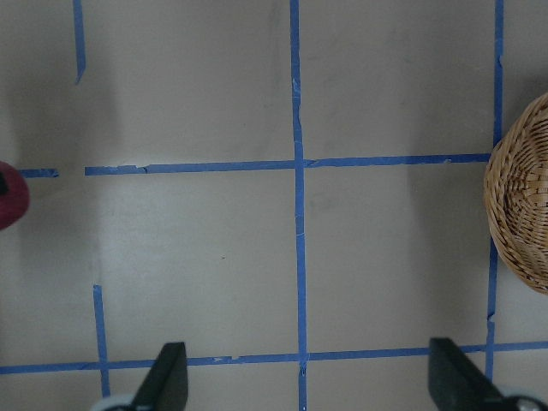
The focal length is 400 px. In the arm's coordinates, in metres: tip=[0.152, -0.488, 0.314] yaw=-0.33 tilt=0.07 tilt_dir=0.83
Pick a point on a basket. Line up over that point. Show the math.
Basket: at (516, 173)
Spot straight below the gripper: (279, 241)
Offset right in the image: about 0.274 m
Offset up in the image: about 0.077 m
Image right, in the arm's axes = (cos(yaw), sin(yaw)) = (cos(-0.33), sin(-0.33)) = (0.946, -0.324)
Image up, in the arm's axes = (-sin(yaw), cos(yaw)) = (0.324, 0.946)
Move = offset right * image right + offset up * image up = 0.274 * (0.946, -0.324) + 0.077 * (0.324, 0.946) = (0.284, -0.016) m
New position = tip + move = (0.152, -0.488) + (0.284, -0.016) = (0.436, -0.504) m
Length of the move = sqrt(0.284^2 + (-0.016)^2) = 0.284 m
Already lined up (within 0.02 m)? 0.284 >= 0.02, so no
